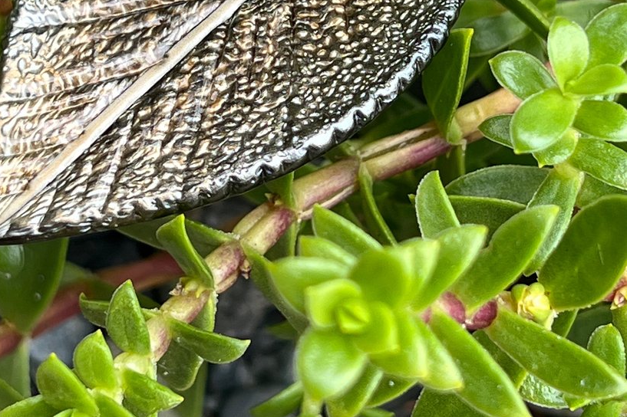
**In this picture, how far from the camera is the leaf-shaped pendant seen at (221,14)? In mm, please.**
115 millimetres.

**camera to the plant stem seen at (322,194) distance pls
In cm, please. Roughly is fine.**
12 centimetres.

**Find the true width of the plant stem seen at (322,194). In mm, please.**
3 millimetres.

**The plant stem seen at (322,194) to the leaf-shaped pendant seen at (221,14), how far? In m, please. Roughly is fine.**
0.02 metres.

